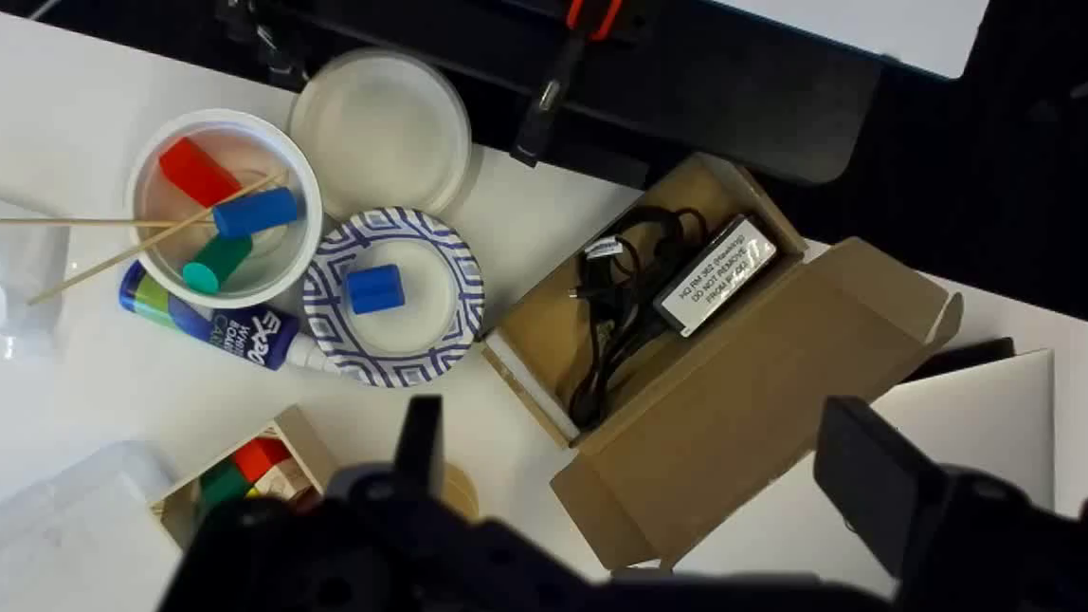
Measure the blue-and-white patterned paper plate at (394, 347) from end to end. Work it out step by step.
Physical size: about 15.2 cm
Opposite edges: (340, 226), (449, 368)
Apparent size = sqrt((449 - 340)^2 + (368 - 226)^2) = 179 px
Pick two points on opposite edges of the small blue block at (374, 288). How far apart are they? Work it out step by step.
Physical size: about 4.5 cm
Opposite edges: (348, 294), (400, 284)
Apparent size = sqrt((400 - 348)^2 + (294 - 284)^2) = 53 px
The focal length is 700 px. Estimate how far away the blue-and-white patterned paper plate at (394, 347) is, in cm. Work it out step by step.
Distance from the camera = focal length * physical size / apparent size = 700 * 15.2 / 179 = 59.4 cm
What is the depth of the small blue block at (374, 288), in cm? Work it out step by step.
Distance from the camera = focal length * physical size / apparent size = 700 * 4.5 / 53 = 59.4 cm
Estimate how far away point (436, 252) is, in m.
0.613
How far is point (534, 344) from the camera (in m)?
0.632
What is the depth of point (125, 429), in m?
0.628
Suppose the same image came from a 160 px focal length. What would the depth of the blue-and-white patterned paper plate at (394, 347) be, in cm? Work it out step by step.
Distance from the camera = focal length * physical size / apparent size = 160 * 15.2 / 179 = 13.6 cm
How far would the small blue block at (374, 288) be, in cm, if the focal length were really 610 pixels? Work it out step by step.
Distance from the camera = focal length * physical size / apparent size = 610 * 4.5 / 53 = 51.8 cm
